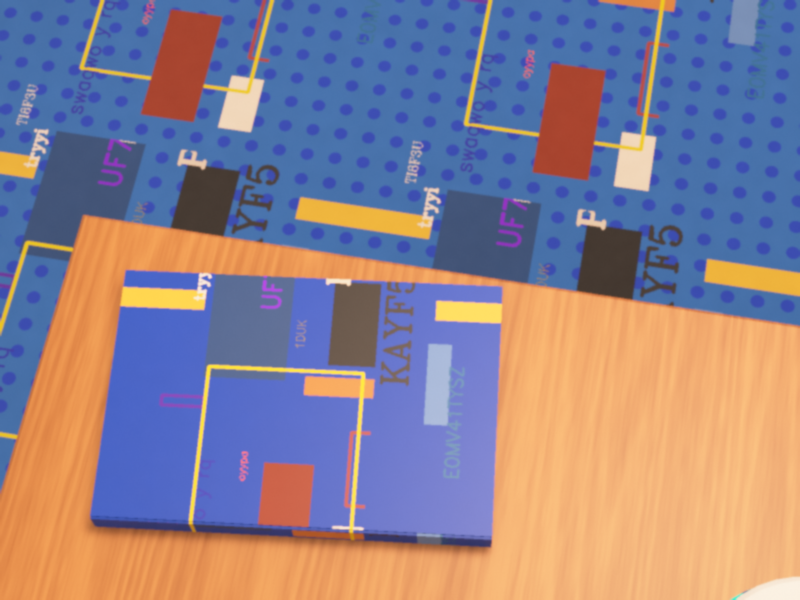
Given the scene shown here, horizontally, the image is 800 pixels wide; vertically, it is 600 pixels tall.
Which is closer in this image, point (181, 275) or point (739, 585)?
point (739, 585)

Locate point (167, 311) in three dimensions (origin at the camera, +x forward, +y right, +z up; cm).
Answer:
(75.6, -10.4, -0.5)

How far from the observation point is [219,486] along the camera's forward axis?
720 millimetres

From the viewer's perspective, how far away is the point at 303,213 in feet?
4.996

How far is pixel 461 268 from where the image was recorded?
58.86 inches

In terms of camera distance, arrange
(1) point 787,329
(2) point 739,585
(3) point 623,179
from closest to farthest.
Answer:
(2) point 739,585 → (1) point 787,329 → (3) point 623,179

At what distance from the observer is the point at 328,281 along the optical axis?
0.759 meters

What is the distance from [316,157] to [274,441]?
33.10 inches

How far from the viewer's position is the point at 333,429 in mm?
730

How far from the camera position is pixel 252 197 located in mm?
1531

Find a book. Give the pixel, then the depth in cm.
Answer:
(302, 408), 73.4 cm

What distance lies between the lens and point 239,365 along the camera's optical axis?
744 millimetres

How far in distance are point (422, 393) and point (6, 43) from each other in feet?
3.266

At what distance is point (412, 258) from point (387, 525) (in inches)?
31.52

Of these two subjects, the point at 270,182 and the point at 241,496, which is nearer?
the point at 241,496

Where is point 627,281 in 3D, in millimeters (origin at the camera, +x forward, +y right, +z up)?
(1485, 199, 16)

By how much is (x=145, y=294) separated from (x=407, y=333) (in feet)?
0.391

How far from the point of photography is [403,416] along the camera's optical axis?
0.731 m
